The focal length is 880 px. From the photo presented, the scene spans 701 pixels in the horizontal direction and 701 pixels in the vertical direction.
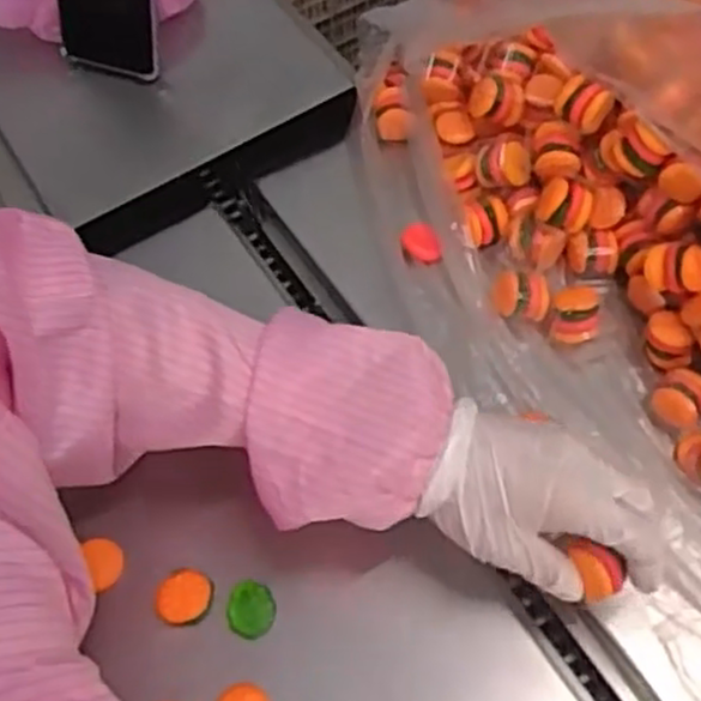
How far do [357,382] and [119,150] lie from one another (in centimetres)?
39.7

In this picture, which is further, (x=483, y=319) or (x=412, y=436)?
(x=483, y=319)

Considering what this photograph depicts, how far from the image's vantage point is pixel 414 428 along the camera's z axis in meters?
0.399

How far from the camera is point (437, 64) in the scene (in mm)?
595

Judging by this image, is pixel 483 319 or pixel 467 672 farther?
pixel 483 319

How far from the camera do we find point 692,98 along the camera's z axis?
0.485 meters

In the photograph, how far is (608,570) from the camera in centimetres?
42.6

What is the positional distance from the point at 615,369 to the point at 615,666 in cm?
16.7

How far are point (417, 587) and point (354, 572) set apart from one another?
0.116ft

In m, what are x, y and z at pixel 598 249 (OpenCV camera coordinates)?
(0.160, -0.065, 0.559)

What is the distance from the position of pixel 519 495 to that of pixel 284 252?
0.294m

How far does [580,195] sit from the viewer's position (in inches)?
21.73

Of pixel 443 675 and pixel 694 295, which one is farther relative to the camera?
pixel 694 295

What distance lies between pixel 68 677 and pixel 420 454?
164 millimetres

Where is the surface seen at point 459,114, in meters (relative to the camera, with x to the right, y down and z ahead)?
(0.078, -0.168, 0.614)

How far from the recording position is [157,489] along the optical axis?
1.791 ft

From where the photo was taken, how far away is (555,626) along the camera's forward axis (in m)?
0.510

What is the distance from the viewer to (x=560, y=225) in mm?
556

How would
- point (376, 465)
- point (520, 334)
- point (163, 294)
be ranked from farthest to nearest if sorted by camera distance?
point (520, 334)
point (163, 294)
point (376, 465)

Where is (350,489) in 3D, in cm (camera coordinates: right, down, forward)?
(0.0, 6.1, 39.7)

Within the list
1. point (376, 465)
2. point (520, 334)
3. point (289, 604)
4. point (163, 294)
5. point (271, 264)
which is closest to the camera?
point (376, 465)

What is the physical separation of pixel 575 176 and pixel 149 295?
0.280m

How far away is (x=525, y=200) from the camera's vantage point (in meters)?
0.575
